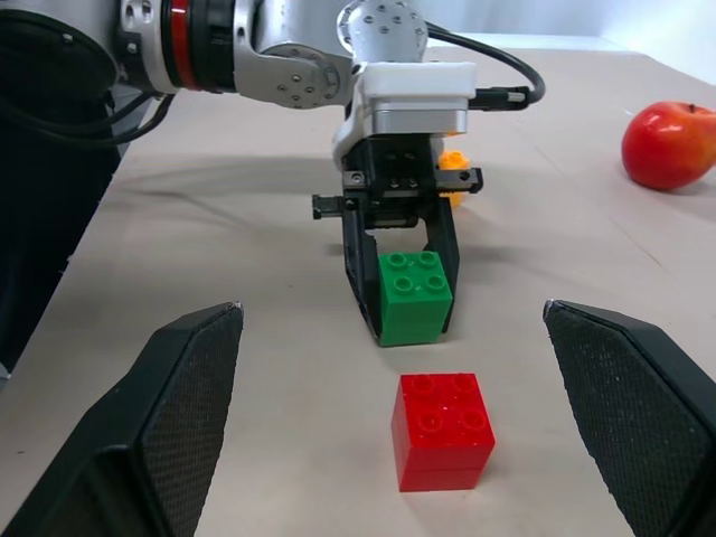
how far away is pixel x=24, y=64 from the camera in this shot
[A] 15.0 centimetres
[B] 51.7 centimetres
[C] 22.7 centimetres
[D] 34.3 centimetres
[C] 22.7 centimetres
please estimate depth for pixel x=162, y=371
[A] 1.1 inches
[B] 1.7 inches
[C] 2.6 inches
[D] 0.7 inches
[C] 2.6 inches
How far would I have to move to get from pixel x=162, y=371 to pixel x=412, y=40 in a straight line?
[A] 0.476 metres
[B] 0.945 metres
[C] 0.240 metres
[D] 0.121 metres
[C] 0.240 metres
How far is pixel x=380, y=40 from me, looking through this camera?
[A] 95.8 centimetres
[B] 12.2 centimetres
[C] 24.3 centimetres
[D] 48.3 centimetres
[C] 24.3 centimetres
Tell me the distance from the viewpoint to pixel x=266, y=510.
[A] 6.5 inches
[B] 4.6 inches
[A] 6.5 inches
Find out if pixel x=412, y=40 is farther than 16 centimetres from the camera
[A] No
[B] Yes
[B] Yes
